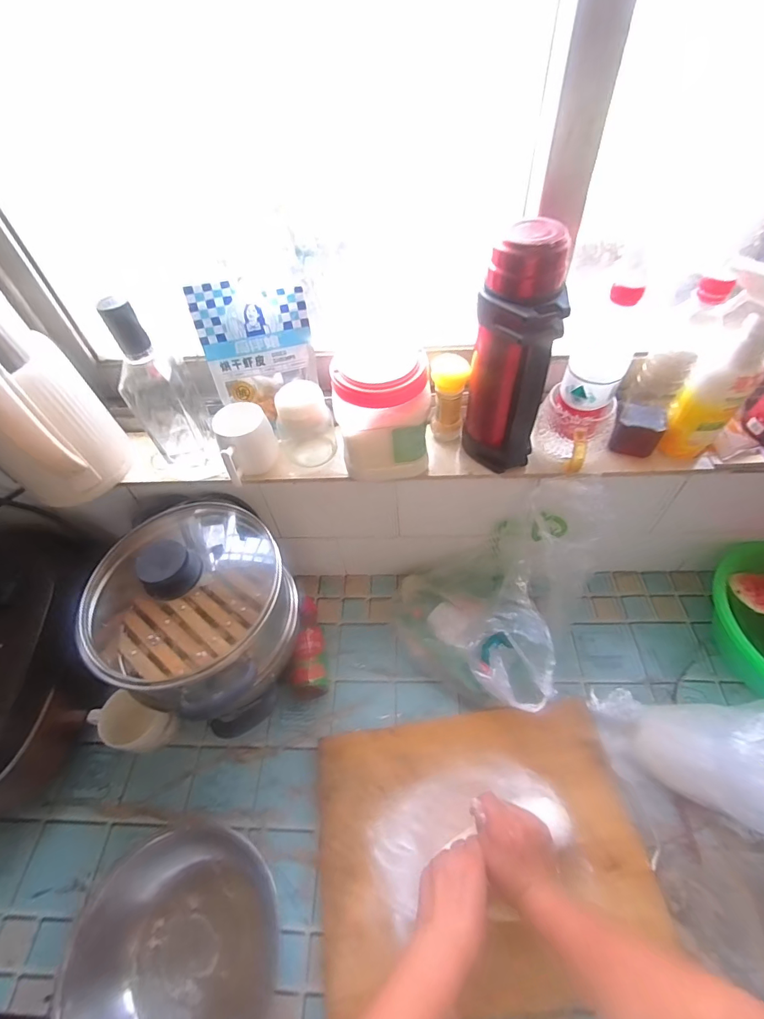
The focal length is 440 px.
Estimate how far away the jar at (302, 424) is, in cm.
60.9
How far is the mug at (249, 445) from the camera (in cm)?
59.5
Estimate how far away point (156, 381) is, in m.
0.525
